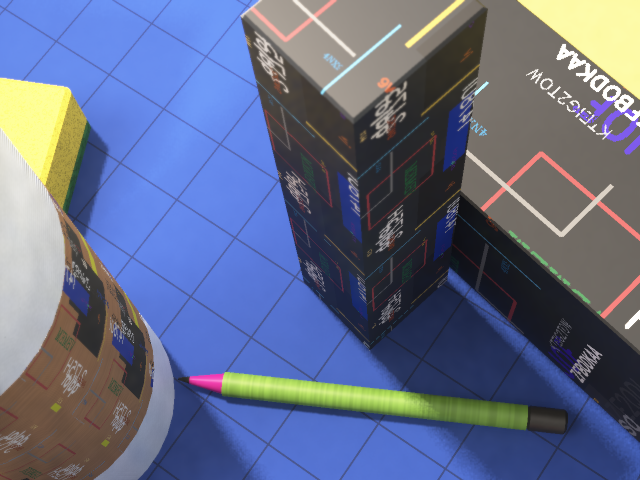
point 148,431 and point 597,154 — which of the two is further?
point 148,431

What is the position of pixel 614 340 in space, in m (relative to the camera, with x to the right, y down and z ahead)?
(0.095, 0.032, 0.359)

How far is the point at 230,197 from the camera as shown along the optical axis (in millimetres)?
461

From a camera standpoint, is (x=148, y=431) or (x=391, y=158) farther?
(x=148, y=431)

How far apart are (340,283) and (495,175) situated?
65 millimetres

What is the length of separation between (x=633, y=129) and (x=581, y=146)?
0.74 inches

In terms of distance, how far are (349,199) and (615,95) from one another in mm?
132

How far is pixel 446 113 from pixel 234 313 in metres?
0.180

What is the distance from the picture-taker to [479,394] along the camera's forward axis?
427 mm

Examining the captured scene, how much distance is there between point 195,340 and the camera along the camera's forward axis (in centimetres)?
44.1

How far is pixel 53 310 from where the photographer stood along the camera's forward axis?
0.926ft

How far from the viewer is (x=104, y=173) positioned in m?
0.468

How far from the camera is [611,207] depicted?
36.8cm

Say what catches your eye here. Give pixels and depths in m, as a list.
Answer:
- box [369,142]: 0.263 m

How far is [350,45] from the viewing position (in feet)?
0.830

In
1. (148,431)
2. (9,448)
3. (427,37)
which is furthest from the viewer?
(148,431)

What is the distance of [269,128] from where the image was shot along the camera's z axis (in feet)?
1.023

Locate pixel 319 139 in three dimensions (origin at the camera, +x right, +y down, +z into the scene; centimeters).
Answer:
(0.0, -2.5, 27.8)
